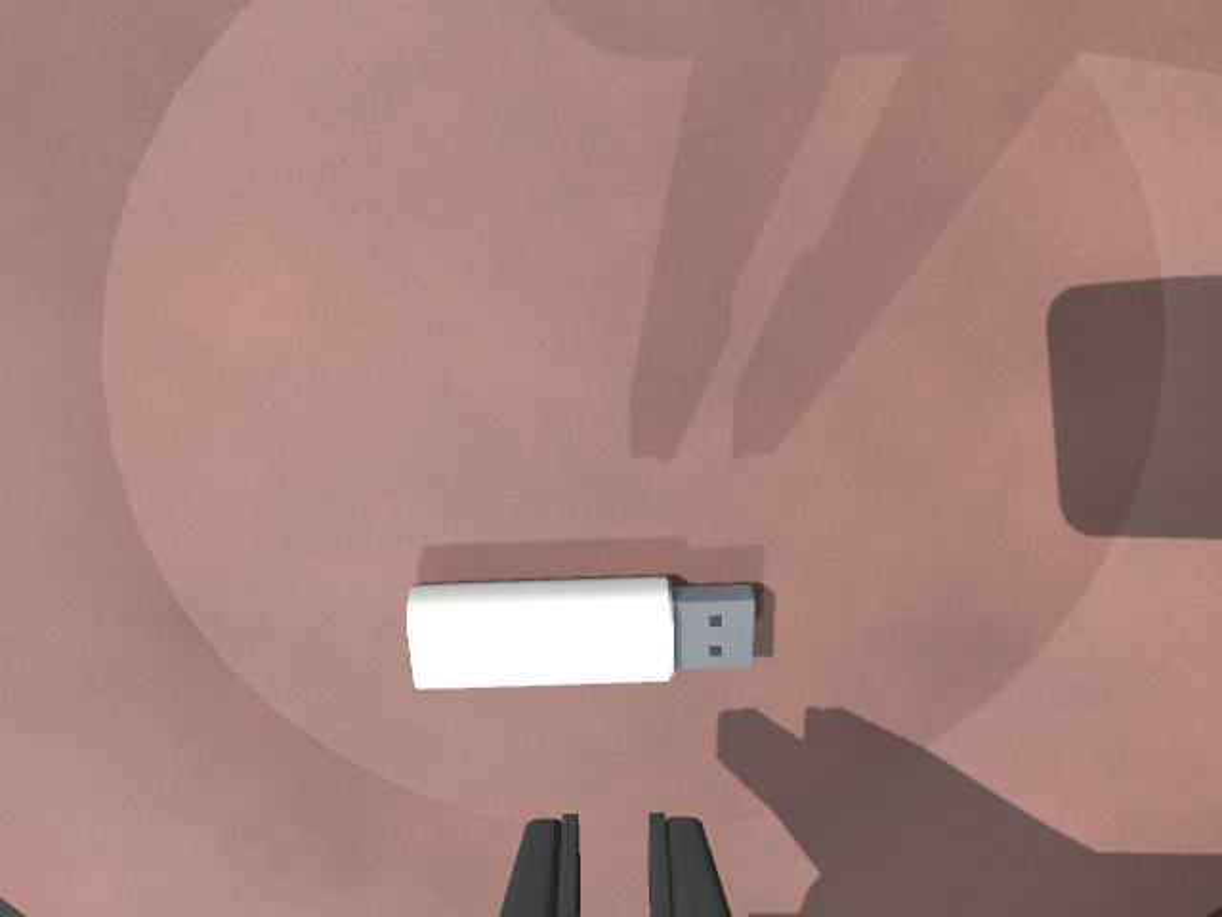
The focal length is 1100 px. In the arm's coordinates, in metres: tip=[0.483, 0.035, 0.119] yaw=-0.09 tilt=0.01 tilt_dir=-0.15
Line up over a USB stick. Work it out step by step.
USB stick: pixel (575, 631)
Going straight down, the gripper lands at: (609, 661)
Error right in the picture ≈ -0.005 m
Error up in the picture ≈ 0.006 m
Picture right, in the arm's axes = (cos(yaw), sin(yaw)) = (cos(-0.09), sin(-0.09)) = (0.996, -0.090)
Picture up, in the arm's axes = (-sin(yaw), cos(yaw)) = (0.090, 0.996)
Move = error right × picture right + error up × picture up = -0.005 × (0.996, -0.090) + 0.006 × (0.090, 0.996) = (-0.004, 0.006) m
Goal = tip + move = (0.483, 0.035) + (-0.004, 0.006) = (0.479, 0.041) m
Length of the move = √((-0.004)² + 0.006²) = 0.007 m
Lined up before the move (within 0.02 m)? 0.007 < 0.02, so yes
